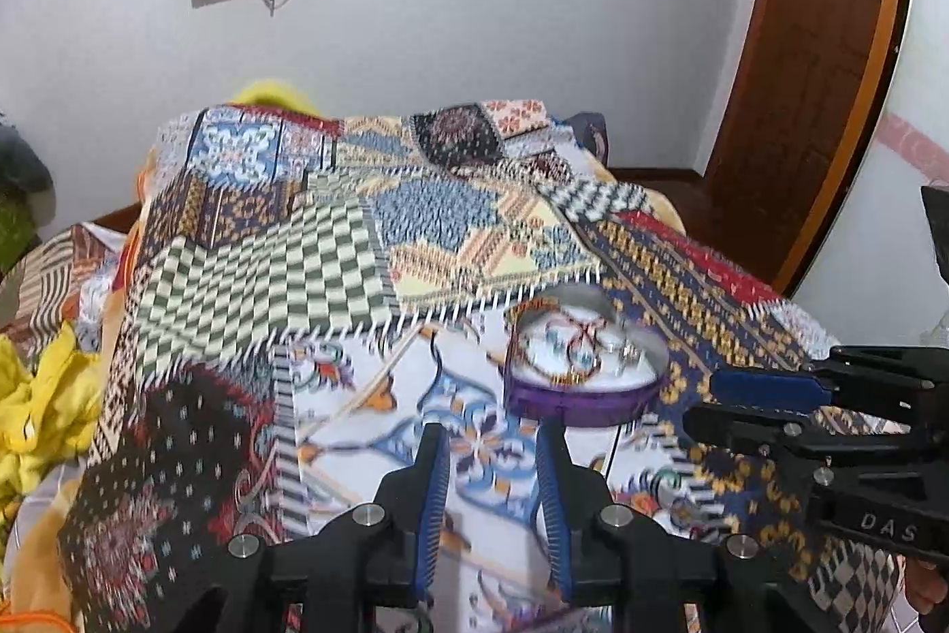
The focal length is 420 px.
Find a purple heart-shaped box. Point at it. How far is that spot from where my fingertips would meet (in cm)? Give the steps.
Where the fingertips would meet: at (494, 440), depth ≈ 13.1 cm
Purple heart-shaped box: at (581, 398), depth ≈ 22.0 cm
Forward = object depth - fingertip depth = 22.0 - 13.1 = 8.9 cm
Right of the fingertips ≈ 4.7 cm
Down from the fingertips ≈ 0.2 cm
Total distance = √(forward² + right² + down²) = √(8.9² + 4.7² + 0.2²) = 10.1 cm
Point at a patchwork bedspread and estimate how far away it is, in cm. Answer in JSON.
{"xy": [331, 272], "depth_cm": 30.8}
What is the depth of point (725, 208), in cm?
187.2
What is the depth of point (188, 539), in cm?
13.9
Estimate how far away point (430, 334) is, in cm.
27.9
